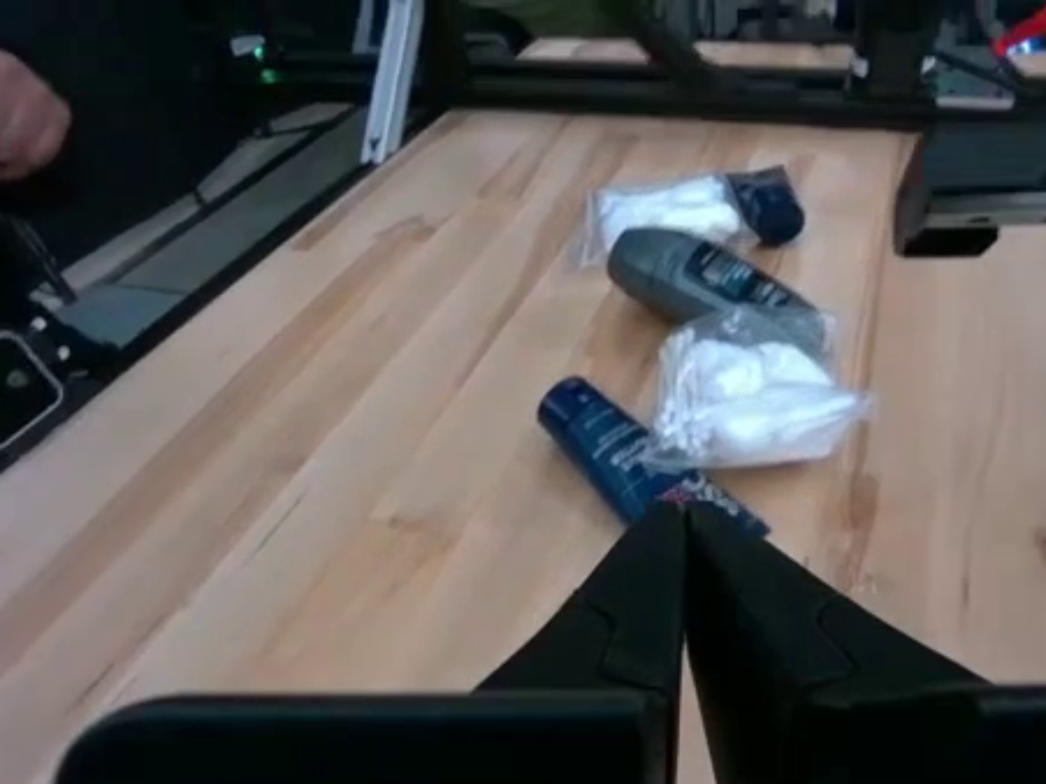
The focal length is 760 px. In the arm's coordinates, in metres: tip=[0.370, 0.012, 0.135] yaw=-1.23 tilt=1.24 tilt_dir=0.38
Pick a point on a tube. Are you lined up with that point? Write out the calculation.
Tube: pixel (615, 448)
Going straight down, the gripper lands: below the picture
Error right in the picture ≈ -0.025 m
Error up in the picture ≈ 0.150 m
Picture right, in the arm's axes = (cos(yaw), sin(yaw)) = (cos(-1.23), sin(-1.23)) = (0.334, -0.942)
Picture up, in the arm's axes = (-sin(yaw), cos(yaw)) = (0.942, 0.334)
Move = error right × picture right + error up × picture up = -0.025 × (0.334, -0.942) + 0.150 × (0.942, 0.334) = (0.133, 0.074) m
Target = tip + move = (0.370, 0.012) + (0.133, 0.074) = (0.503, 0.086) m
Distance to move = √(0.133² + 0.074²) = 0.152 m
Lined up (within 0.02 m)? 0.152 ≥ 0.02, so no
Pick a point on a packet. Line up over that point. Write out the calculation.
Packet: pixel (754, 397)
Going straight down, the gripper lands: below the picture
Error right in the picture ≈ 0.031 m
Error up in the picture ≈ 0.166 m
Picture right, in the arm's axes = (cos(yaw), sin(yaw)) = (cos(-1.23), sin(-1.23)) = (0.334, -0.942)
Picture up, in the arm's axes = (-sin(yaw), cos(yaw)) = (0.942, 0.334)
Move = error right × picture right + error up × picture up = 0.031 × (0.334, -0.942) + 0.166 × (0.942, 0.334) = (0.167, 0.026) m
Target = tip + move = (0.370, 0.012) + (0.167, 0.026) = (0.537, 0.038) m
Distance to move = √(0.167² + 0.026²) = 0.169 m
Lined up before the move (within 0.02 m)? 0.169 ≥ 0.02, so no
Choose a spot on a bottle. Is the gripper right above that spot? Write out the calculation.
Bottle: pixel (710, 274)
Going straight down, the gripper lands: below the picture
Error right in the picture ≈ 0.022 m
Error up in the picture ≈ 0.249 m
Picture right, in the arm's axes = (cos(yaw), sin(yaw)) = (cos(-1.23), sin(-1.23)) = (0.334, -0.942)
Picture up, in the arm's axes = (-sin(yaw), cos(yaw)) = (0.942, 0.334)
Move = error right × picture right + error up × picture up = 0.022 × (0.334, -0.942) + 0.249 × (0.942, 0.334) = (0.242, 0.062) m
Target = tip + move = (0.370, 0.012) + (0.242, 0.062) = (0.612, 0.074) m
Distance to move = √(0.242² + 0.062²) = 0.250 m
Lined up (within 0.02 m)? 0.250 ≥ 0.02, so no
